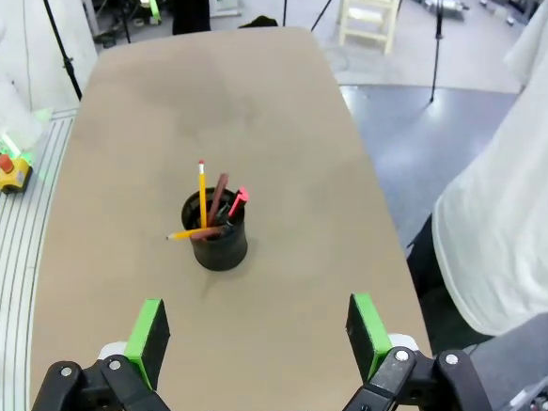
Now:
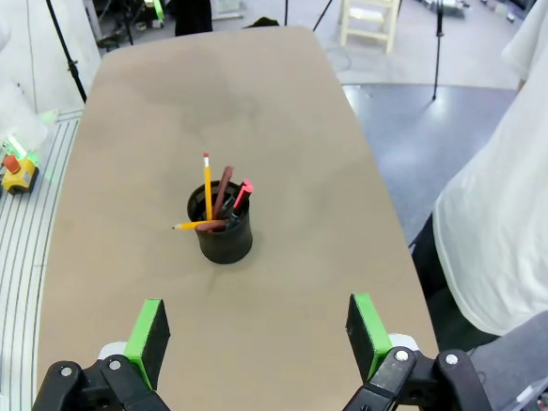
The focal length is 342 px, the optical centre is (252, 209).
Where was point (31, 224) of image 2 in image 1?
[24, 224]
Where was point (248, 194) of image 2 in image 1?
[244, 202]
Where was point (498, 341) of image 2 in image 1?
[492, 343]
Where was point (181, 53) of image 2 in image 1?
[178, 52]
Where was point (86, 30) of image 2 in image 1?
[83, 25]
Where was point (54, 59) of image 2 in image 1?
[50, 56]
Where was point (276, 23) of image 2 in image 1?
[275, 23]
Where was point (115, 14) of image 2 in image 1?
[112, 10]
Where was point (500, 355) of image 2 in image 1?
[493, 359]
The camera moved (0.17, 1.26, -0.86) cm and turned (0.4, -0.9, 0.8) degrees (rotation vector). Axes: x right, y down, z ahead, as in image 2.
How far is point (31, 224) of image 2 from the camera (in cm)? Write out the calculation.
Match in image 1: (24, 224)
Lens distortion: too large to triangulate
Estimated depth ~ 71.4 cm
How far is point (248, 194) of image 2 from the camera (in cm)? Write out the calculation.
Match in image 1: (244, 202)
Lens distortion: small
Without the rotation = (244, 202) rotated by (-0.4, 0.9, -0.8) degrees = (249, 204)
Disparity in y = 204 - 194 = 10 px
Pixels from centre = 204 - 209 = -5 px
Depth = (focal length * move down - pixels from centre * move ahead) / disparity = (342 * 1.26 - (-5) * (-0.86)) / 10 = (430.92 - 4.3) / 10 = 426.62 / 10 = 42.7 cm
